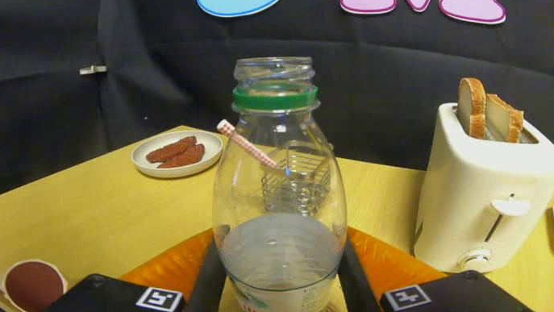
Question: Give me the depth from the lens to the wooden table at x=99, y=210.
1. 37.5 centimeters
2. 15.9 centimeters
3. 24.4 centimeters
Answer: 1.

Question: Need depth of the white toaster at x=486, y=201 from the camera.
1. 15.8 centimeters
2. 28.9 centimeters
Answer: 1.

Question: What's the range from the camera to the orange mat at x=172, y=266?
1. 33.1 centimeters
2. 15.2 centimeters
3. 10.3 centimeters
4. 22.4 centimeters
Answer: 3.

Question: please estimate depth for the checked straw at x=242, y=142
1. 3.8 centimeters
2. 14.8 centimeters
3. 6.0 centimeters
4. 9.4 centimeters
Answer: 4.

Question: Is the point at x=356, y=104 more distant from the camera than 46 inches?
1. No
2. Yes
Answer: 1.

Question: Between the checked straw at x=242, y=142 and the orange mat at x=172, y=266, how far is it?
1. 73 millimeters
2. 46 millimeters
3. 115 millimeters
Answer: 1.

